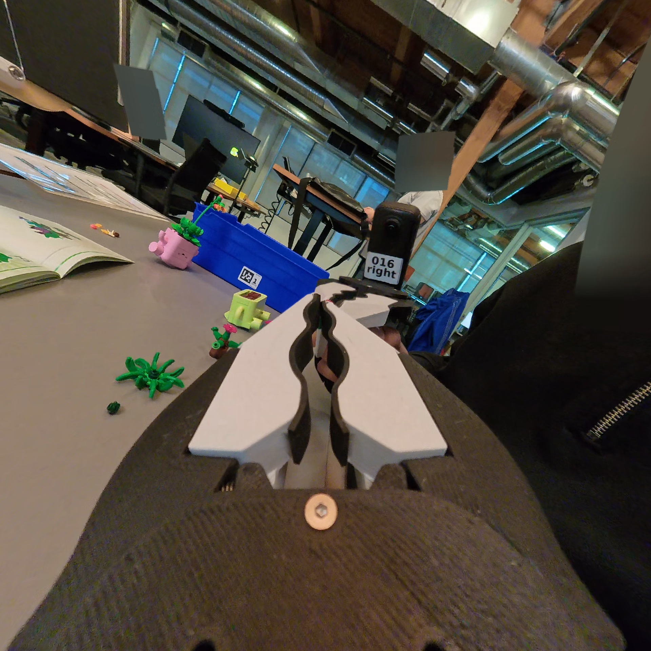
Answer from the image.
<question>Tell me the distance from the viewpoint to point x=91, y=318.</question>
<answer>I'd estimate 9.5 inches.</answer>
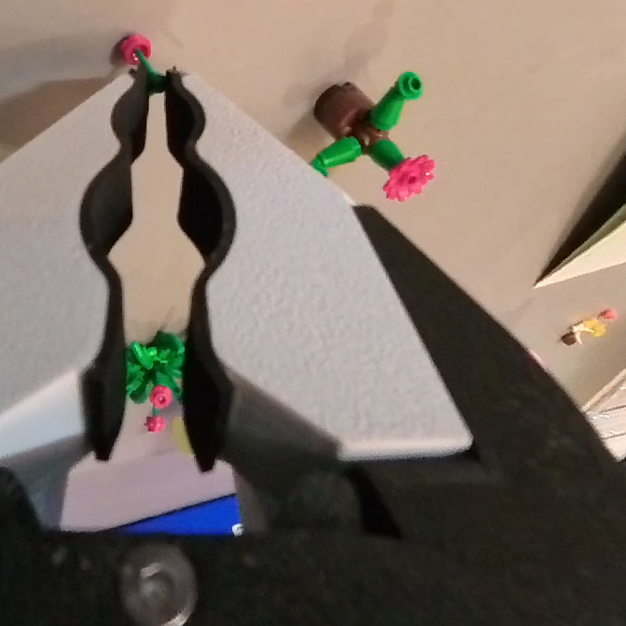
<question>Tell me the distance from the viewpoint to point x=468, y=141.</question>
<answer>I'd estimate 9.8 inches.</answer>
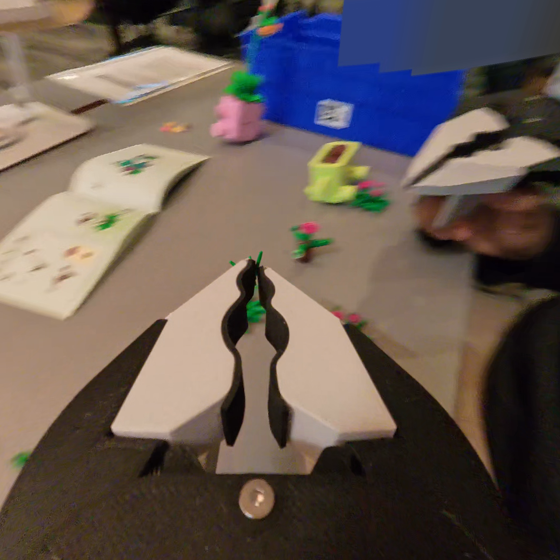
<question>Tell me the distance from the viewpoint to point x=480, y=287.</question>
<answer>I'd estimate 12.1 inches.</answer>
